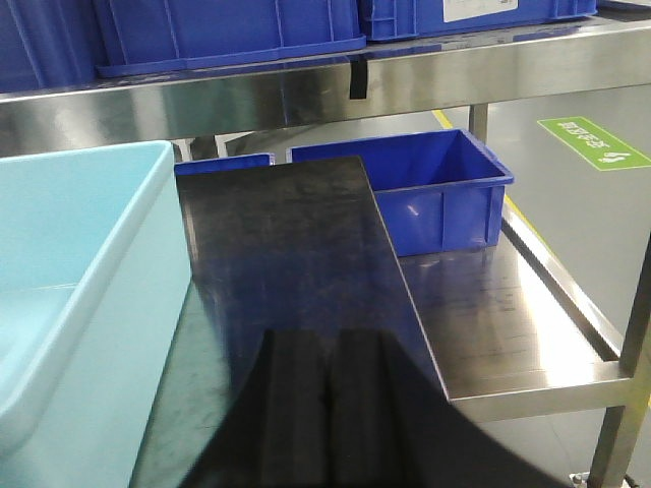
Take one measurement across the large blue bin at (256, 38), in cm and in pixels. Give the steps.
True span ~ 33.7 cm
Edges: (104, 38), (364, 38)
Span in the image = 364 - 104 = 260 px
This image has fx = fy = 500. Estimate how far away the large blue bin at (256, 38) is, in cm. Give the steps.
Depth = focal length * true span / span in the image = 500 * 33.7 / 260 = 64.8 cm
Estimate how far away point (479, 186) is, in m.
1.060
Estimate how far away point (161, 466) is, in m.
0.243
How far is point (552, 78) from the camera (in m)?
0.522
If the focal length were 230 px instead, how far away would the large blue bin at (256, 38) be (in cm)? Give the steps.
Depth = focal length * true span / span in the image = 230 * 33.7 / 260 = 29.8 cm
